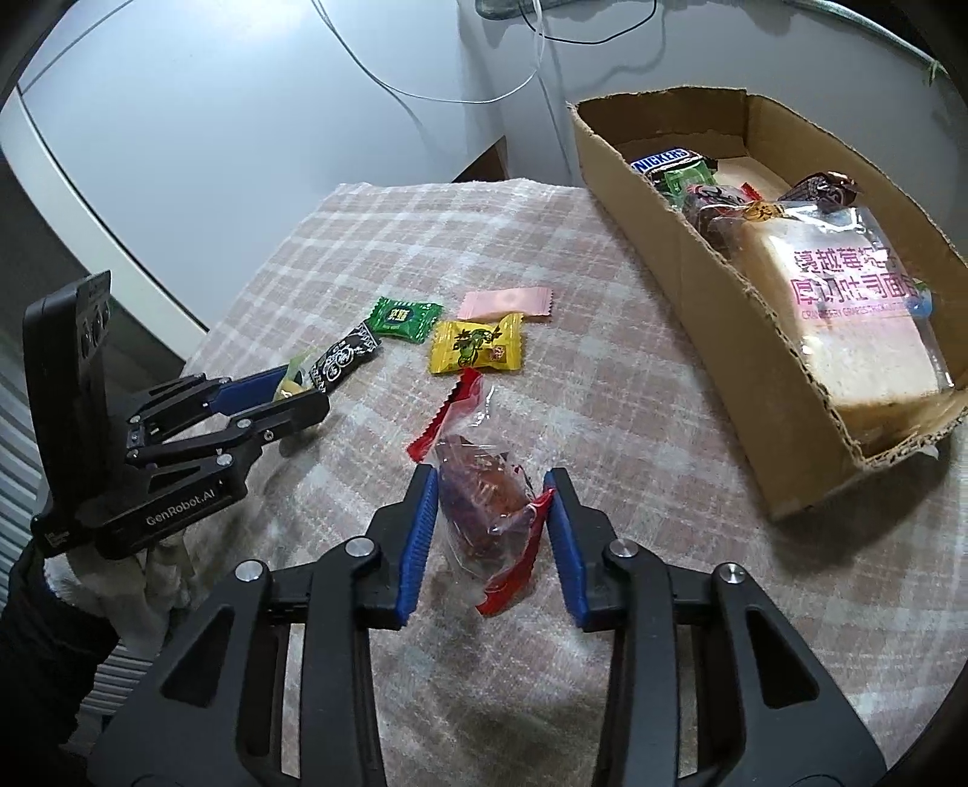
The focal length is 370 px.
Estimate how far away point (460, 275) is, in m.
0.219
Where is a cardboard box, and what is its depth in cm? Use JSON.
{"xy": [801, 452], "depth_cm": 7.6}
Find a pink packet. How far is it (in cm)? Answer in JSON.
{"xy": [532, 301], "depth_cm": 18.6}
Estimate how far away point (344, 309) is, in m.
0.239
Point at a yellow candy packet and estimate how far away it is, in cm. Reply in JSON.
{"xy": [461, 345], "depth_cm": 17.9}
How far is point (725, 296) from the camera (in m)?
0.098
